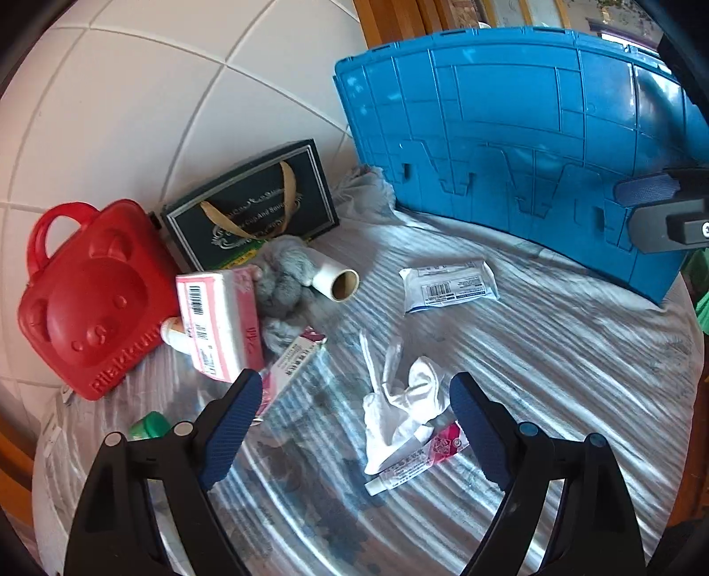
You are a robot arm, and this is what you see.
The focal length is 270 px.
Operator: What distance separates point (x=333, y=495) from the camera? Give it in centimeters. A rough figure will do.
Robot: About 17 cm from the camera.
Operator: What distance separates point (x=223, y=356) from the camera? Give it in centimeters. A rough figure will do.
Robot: The depth is 25 cm.
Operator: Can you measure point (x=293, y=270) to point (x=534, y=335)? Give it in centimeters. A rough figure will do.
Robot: The distance is about 27 cm.
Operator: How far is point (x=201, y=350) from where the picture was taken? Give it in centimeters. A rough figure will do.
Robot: 26 cm.
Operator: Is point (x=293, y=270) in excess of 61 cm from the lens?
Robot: No
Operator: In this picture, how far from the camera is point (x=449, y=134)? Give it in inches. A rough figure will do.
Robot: Approximately 11 in.
